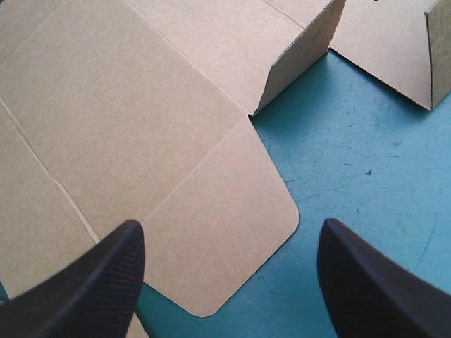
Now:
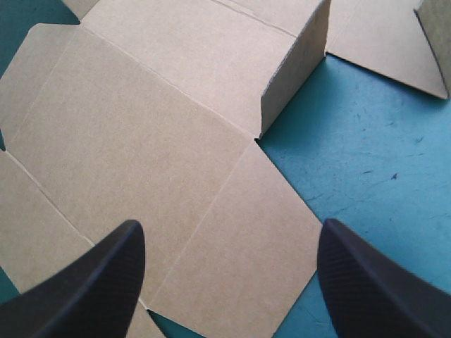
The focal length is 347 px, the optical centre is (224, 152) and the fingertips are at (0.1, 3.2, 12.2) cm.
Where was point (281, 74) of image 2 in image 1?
[290, 53]
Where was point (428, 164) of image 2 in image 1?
[401, 167]
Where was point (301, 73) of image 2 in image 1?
[305, 60]
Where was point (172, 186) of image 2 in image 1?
[157, 146]
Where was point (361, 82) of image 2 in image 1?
[356, 81]
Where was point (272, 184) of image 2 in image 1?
[256, 160]
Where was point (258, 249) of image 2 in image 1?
[230, 218]
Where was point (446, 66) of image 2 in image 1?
[437, 77]
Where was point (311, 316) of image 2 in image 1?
[268, 287]
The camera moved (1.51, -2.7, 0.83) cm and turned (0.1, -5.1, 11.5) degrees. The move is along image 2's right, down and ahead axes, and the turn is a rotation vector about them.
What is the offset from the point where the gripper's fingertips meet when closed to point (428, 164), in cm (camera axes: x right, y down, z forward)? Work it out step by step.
Match in image 1: (401, 167)
Lens distortion: small
Without the rotation = (401, 167) rotated by (-0.1, 5.1, -11.5) degrees = (441, 128)
Parallax in y = 128 − 164 = -36 px
Pixels from centre = 128 − 152 = -24 px
Depth = (focal length × move down − pixels from centre × move ahead) ÷ parallax = (347 × (-2.7) − (-24) × 0.83) ÷ (-36) = (-936.9 − (-19.92)) ÷ (-36) = -916.98 ÷ (-36) = 25.5 cm
Right of the camera ≈ 14.8 cm
Down from the camera ≈ 0.9 cm
From the fingertips = (right, down, depth) − fingertips = (14.8, 0.9, 25.5) − (0.1, 3.2, 12.2) = (14.7, -2.3, 13.3) cm
Between the fingers? no
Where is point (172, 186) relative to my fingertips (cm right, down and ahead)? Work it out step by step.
Match in image 1: (157, 146)
Lens distortion: small
Without the rotation = (157, 146) rotated by (-0.1, 5.1, -11.5) degrees = (189, 157)
Parallax in y = 157 − 186 = -29 px
Pixels from centre = 157 − 152 = 5 px
Depth = (focal length × move down − pixels from centre × move ahead) ÷ parallax = (347 × (-2.7) − 5 × 0.83) ÷ (-29) = (-936.9 − 4.15) ÷ (-29) = -941.05 ÷ (-29) = 32.4 cm
Right of the camera = (x − centre x) × depth ÷ focal length = (172 − 224) × 32.4 ÷ 347 = -4.9 cm
Down from the camera = (y − centre y) × depth ÷ focal length = (186 − 152) × 32.4 ÷ 347 = 3.2 cm
From the fingertips = (right, down, depth) − fingertips = (-4.9, 3.2, 32.4) − (0.1, 3.2, 12.2) = (-5.0, 0.0, 20.2) cm
Between the fingers? no
